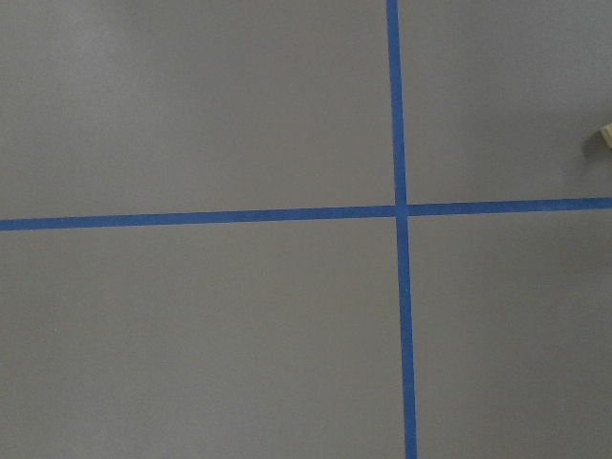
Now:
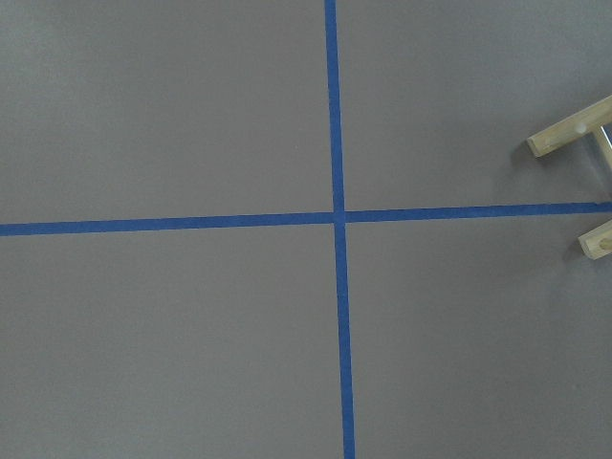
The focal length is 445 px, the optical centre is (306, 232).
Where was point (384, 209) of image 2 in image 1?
[448, 203]
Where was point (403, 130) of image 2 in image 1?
[467, 122]
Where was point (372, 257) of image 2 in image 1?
[435, 252]
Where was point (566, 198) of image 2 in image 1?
out of view
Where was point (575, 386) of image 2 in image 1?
out of view
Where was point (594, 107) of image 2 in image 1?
out of view
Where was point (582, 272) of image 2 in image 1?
out of view
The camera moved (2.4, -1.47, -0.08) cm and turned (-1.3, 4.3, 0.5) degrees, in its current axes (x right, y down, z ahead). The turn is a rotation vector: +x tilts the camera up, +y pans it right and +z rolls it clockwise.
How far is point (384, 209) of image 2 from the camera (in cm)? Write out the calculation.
In image 1: (448, 203)
Lens distortion: small
With the camera's turn undone = (448, 203) rotated by (1.3, -4.3, -0.5) degrees = (412, 192)
Shift in x = 412 - 384 = 28 px
Pixels from centre = 412 - 306 = 106 px
Depth = (focal length × move right - pixels from centre × move ahead) / shift = (445 × 2.4 - 106 × (-0.08)) / 28 = (1068 - (-8.48)) / 28 = 1076.48 / 28 = 38.4 cm
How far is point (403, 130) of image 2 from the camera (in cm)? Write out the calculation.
In image 1: (467, 122)
Lens distortion: small
With the camera's turn undone = (467, 122) rotated by (1.3, -4.3, -0.5) degrees = (430, 113)
Shift in x = 430 - 403 = 27 px
Pixels from centre = 430 - 306 = 124 px
Depth = (focal length × move right - pixels from centre × move ahead) / shift = (445 × 2.4 - 124 × (-0.08)) / 27 = (1068 - (-9.92)) / 27 = 1077.92 / 27 = 39.9 cm
